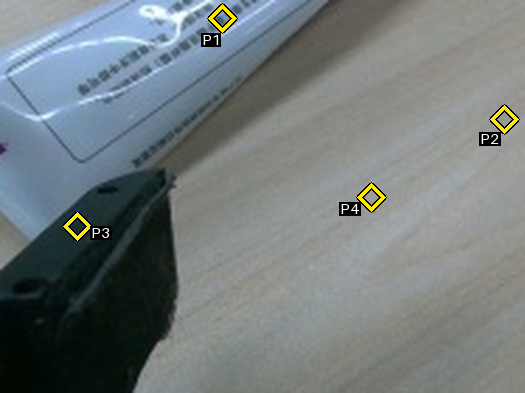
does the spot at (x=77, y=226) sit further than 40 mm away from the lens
Yes.
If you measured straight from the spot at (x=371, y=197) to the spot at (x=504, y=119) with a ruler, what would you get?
Roughly 43 mm.
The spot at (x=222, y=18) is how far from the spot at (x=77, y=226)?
Somewhere around 73 mm.
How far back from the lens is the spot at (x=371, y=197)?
Looks like 143 mm.
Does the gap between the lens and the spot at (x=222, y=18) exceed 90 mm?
Yes.
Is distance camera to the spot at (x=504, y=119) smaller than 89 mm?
No.
